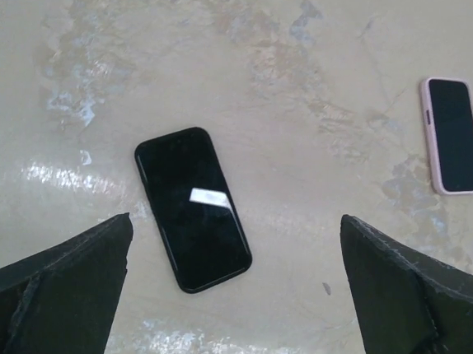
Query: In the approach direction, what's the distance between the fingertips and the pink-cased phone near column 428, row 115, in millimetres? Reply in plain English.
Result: Depth-wise, along the approach, the pink-cased phone near column 428, row 115 lies in front of the fingers by 258 millimetres.
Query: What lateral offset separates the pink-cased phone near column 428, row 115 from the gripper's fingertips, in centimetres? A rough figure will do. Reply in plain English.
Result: With respect to the gripper tips, the lateral displacement of the pink-cased phone near column 428, row 115 is 23 centimetres to the right.
